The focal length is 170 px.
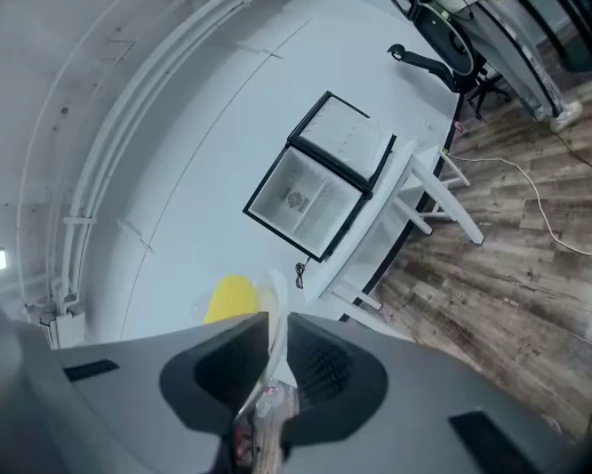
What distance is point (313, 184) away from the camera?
0.962 metres

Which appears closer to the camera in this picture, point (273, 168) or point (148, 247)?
point (273, 168)

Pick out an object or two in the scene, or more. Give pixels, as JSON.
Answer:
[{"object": "corn", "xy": [232, 299]}, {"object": "small glass-door fridge", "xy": [321, 181]}]

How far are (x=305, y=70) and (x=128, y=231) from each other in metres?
2.457

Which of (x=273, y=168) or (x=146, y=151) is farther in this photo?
(x=146, y=151)

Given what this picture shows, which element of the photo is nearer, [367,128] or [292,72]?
[367,128]

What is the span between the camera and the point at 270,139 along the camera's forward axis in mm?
1317

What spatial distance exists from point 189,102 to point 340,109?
1.499 meters

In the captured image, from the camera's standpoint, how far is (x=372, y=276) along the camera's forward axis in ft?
4.893

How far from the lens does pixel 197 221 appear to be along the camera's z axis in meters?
1.389

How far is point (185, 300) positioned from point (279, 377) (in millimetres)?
1162

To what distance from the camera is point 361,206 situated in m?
0.791

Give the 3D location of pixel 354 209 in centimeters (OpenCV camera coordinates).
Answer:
(27.5, -12.5, 78.7)

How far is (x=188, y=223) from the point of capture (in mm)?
1388

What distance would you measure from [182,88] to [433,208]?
2641 millimetres

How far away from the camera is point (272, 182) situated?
2.729 ft

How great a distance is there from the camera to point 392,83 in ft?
4.191

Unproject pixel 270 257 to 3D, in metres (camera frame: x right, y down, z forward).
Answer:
(-0.218, 0.177, 1.456)
